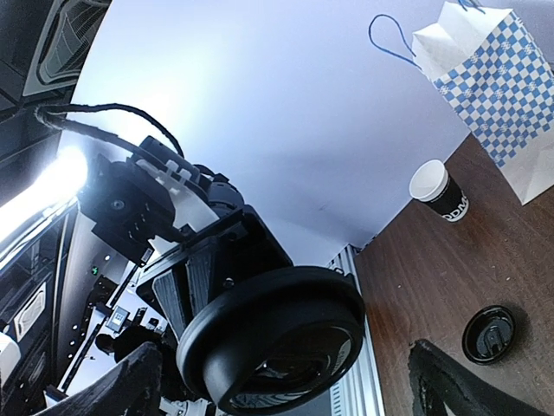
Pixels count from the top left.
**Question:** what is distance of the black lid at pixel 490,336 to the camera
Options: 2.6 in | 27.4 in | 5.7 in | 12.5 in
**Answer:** 12.5 in

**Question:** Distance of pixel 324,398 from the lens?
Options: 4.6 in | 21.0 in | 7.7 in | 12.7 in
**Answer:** 21.0 in

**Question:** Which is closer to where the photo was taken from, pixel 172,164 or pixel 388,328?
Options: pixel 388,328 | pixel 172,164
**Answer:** pixel 172,164

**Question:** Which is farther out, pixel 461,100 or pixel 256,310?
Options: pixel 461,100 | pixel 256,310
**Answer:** pixel 461,100

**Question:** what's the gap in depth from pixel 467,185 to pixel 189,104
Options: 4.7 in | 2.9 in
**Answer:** 4.7 in

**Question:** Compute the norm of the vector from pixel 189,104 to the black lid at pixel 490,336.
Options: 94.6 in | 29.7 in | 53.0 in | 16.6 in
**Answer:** 29.7 in

